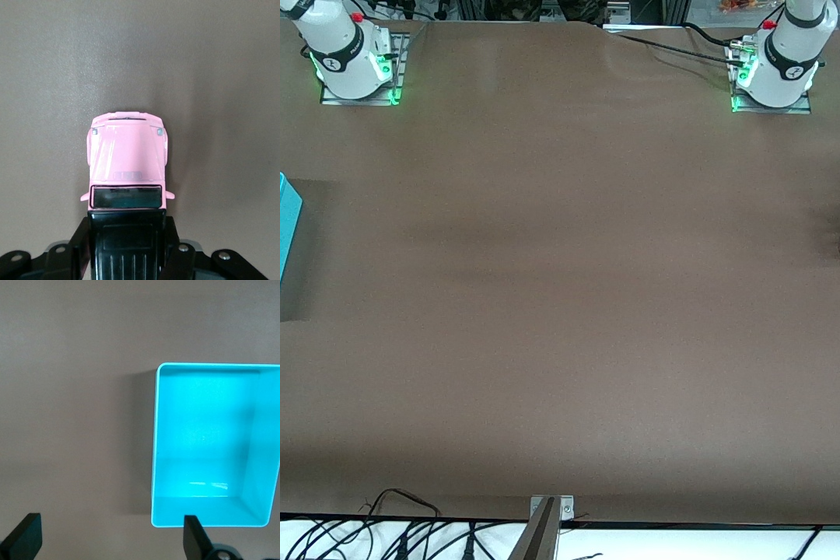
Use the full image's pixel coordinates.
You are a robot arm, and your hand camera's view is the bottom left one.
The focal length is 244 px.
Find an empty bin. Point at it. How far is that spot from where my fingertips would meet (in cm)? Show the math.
Where the fingertips would meet: at (114, 520), depth ≈ 16.4 cm
Empty bin: at (162, 437), depth ≈ 54.1 cm
Ahead = object depth - fingertip depth = 54.1 - 16.4 = 37.7 cm
Right of the fingertips ≈ 8.0 cm
Down from the fingertips ≈ -4.6 cm
Straight-line distance = sqrt(ahead^2 + right^2 + down^2) = sqrt(37.7^2 + 8.0^2 + (-4.6)^2) = 38.8 cm
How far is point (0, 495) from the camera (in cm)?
57.5
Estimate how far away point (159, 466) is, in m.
0.561
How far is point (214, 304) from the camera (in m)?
0.468
